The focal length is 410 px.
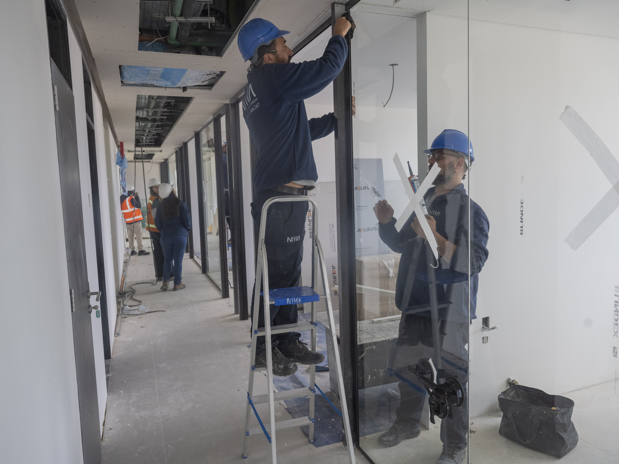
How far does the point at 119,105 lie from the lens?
5.18m

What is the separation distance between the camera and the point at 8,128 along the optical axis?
3.37 feet

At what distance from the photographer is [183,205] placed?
6.42 metres

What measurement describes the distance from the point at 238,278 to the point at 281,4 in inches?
131

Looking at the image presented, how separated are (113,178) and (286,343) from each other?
515 centimetres

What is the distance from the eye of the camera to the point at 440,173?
165 cm

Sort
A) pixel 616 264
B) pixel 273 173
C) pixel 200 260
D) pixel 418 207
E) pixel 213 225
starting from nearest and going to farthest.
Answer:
pixel 616 264, pixel 418 207, pixel 273 173, pixel 213 225, pixel 200 260

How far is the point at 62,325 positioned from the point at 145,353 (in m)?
2.73

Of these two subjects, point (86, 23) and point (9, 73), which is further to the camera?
point (86, 23)

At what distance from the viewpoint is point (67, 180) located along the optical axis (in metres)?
1.86

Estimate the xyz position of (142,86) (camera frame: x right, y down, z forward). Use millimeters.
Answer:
(-1696, -1480, 4259)

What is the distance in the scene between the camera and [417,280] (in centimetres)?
186

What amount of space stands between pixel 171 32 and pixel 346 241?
2001 millimetres

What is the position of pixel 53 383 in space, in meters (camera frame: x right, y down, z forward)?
(-0.80, 0.47, 1.32)

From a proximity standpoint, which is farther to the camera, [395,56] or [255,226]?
[255,226]

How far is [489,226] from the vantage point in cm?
146

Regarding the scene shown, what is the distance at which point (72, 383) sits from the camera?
165 centimetres

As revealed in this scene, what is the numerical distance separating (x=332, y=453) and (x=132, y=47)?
3.10 metres

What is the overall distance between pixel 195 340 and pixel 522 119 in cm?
385

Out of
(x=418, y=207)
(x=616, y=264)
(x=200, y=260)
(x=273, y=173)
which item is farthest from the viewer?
(x=200, y=260)

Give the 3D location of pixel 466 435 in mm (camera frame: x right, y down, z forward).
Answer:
(590, 765, 1539)

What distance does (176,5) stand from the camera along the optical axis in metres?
2.65

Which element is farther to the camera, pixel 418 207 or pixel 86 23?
pixel 86 23
